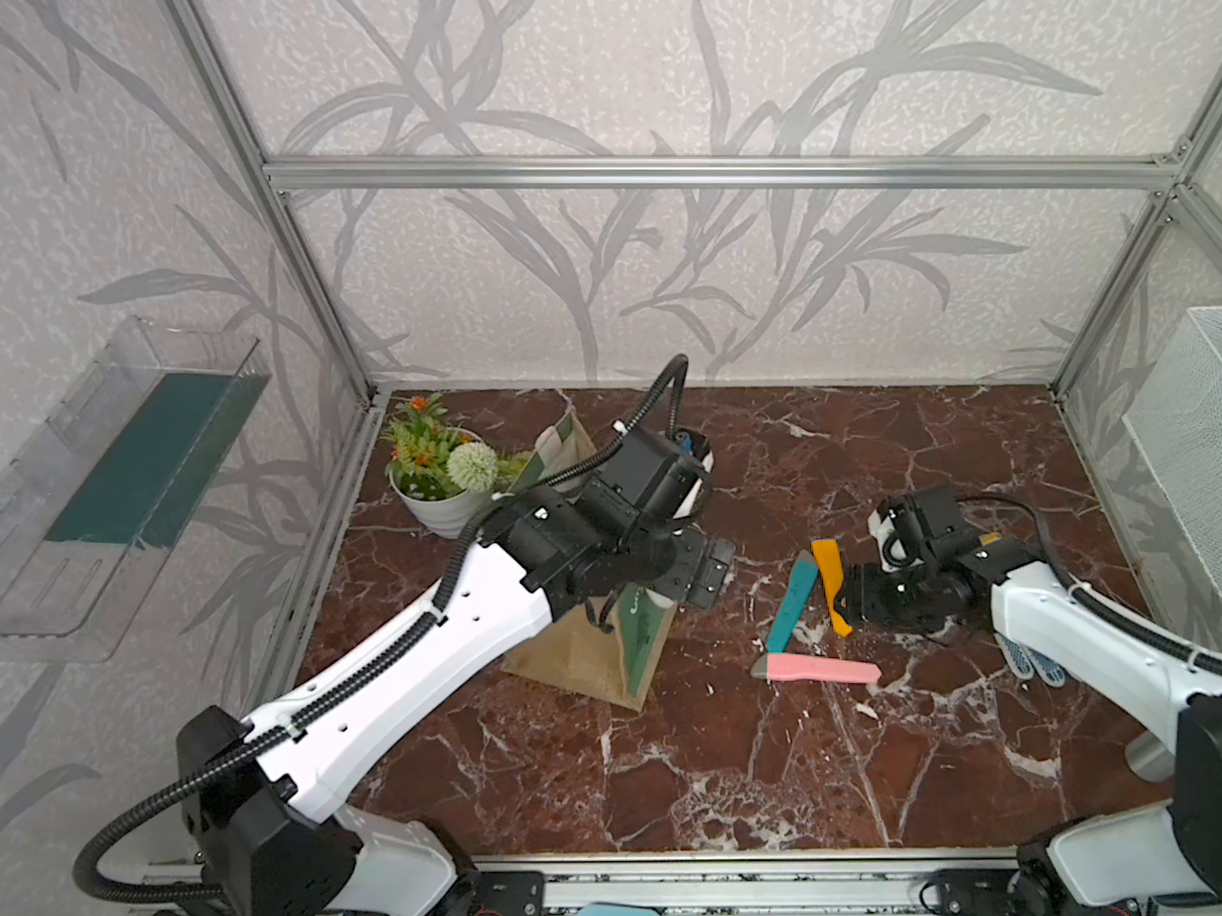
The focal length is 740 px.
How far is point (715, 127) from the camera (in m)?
0.939
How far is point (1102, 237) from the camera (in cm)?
106.6
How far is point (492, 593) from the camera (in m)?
0.470
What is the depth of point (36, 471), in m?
0.650
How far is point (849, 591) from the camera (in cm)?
80.7
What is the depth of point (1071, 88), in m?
0.903
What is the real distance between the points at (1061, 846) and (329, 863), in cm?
58.6
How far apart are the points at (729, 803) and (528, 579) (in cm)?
49.0
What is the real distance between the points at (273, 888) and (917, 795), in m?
0.659
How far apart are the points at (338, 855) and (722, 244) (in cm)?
87.3
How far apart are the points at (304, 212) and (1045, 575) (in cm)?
101.2
